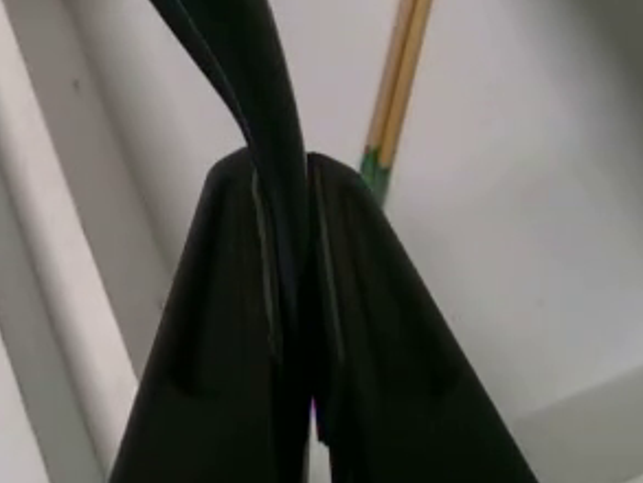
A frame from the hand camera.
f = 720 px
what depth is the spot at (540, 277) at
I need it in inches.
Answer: About 13.7 inches.
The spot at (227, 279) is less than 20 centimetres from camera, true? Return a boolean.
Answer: True
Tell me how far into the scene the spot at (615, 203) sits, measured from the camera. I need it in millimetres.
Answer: About 356 millimetres.
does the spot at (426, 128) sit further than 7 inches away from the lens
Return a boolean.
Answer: True
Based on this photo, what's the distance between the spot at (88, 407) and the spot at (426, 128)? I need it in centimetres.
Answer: About 22.8 centimetres.
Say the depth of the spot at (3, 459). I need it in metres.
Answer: About 0.164 metres.
